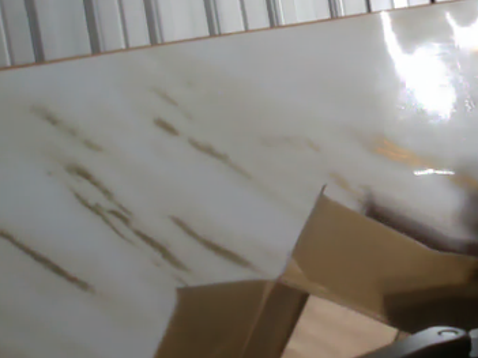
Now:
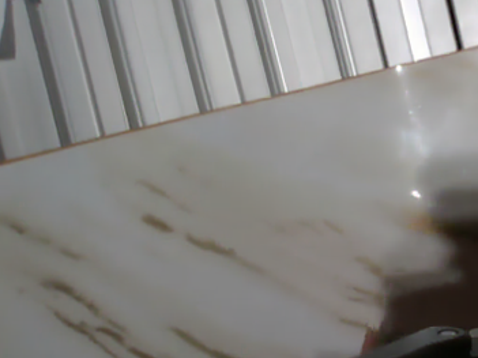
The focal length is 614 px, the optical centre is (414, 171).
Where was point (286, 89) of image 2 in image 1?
[283, 22]
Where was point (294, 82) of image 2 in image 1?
[291, 16]
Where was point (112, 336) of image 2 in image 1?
[120, 219]
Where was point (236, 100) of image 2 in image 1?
[240, 27]
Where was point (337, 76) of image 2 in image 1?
[326, 15]
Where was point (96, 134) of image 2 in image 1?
[121, 45]
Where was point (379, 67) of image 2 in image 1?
[363, 10]
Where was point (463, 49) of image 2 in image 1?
[436, 2]
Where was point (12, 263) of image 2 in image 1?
[42, 148]
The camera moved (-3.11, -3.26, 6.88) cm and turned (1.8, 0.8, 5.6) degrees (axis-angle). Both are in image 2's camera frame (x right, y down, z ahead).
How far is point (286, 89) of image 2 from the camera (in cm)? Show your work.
Same point in image 1: (283, 22)
Lens distortion: small
With the camera's turn undone = (283, 22) rotated by (-1.8, -0.8, -5.6) degrees = (262, 56)
Parallax in y = 56 - 89 = -33 px
Pixels from centre = 56 - 171 = -115 px
Depth = (focal length * move down - pixels from centre * move ahead) / parallax = (614 * (-3.26) - (-115) * 6.88) / (-33) = (-2001.64 - (-791.2)) / (-33) = -1210.44 / (-33) = 36.7 cm
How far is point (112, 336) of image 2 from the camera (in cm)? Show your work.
Same point in image 1: (120, 219)
Lens distortion: small
With the camera's turn undone = (120, 219) rotated by (-1.8, -0.8, -5.6) degrees = (115, 268)
Parallax in y = 268 - 336 = -68 px
Pixels from centre = 268 - 171 = 97 px
Depth = (focal length * move down - pixels from centre * move ahead) / parallax = (614 * (-3.26) - 97 * 6.88) / (-68) = (-2001.64 - 667.36) / (-68) = -2669 / (-68) = 39.2 cm
